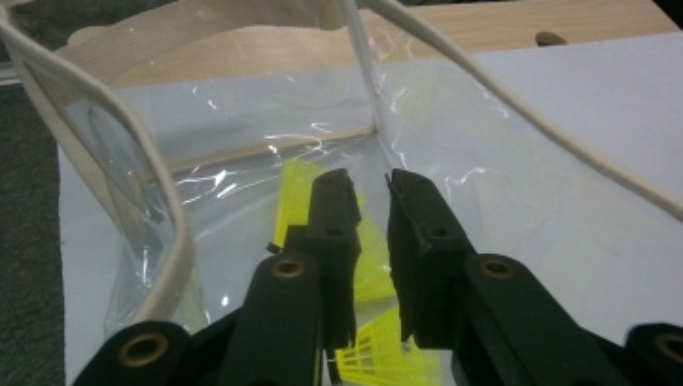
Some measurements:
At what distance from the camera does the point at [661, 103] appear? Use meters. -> 0.484 m
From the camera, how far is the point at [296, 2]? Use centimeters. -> 22.5 cm
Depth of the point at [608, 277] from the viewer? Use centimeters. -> 35.4 cm
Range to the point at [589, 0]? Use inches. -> 23.5 in
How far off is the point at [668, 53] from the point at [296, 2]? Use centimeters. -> 55.1 cm
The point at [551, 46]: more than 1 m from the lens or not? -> no
